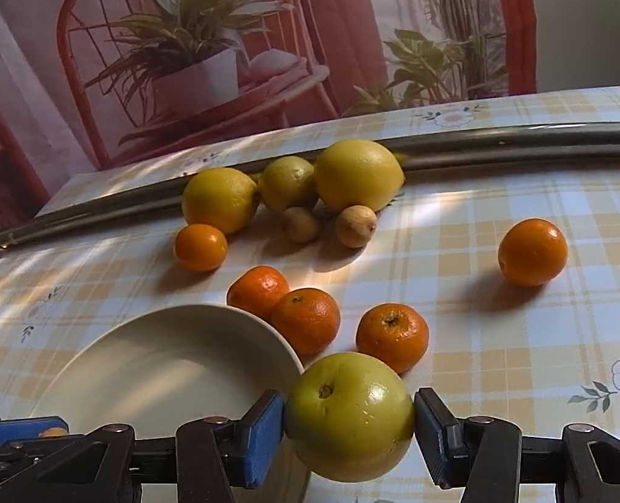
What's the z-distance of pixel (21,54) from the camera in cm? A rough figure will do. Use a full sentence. Measured from the camera, pixel (21,54) is 57 cm away.
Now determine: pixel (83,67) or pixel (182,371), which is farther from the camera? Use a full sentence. Seen from the camera, of pixel (83,67) and pixel (182,371) the further one is pixel (83,67).
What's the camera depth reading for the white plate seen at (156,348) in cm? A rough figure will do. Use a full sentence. The camera sees the white plate seen at (156,348) at a depth of 28 cm.
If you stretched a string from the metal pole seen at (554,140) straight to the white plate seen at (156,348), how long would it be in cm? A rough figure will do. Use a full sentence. As the crow flies, the metal pole seen at (554,140) to the white plate seen at (156,348) is 31 cm.
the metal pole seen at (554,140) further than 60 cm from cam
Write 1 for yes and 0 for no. 0
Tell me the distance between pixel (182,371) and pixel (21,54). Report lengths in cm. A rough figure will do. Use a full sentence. The direct distance between pixel (182,371) and pixel (21,54) works out to 62 cm.
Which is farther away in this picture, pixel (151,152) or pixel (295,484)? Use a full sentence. Of pixel (151,152) and pixel (295,484), the one farther from the camera is pixel (151,152).
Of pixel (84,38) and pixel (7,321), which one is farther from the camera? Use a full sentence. Comparing pixel (84,38) and pixel (7,321), the more distant object is pixel (84,38).
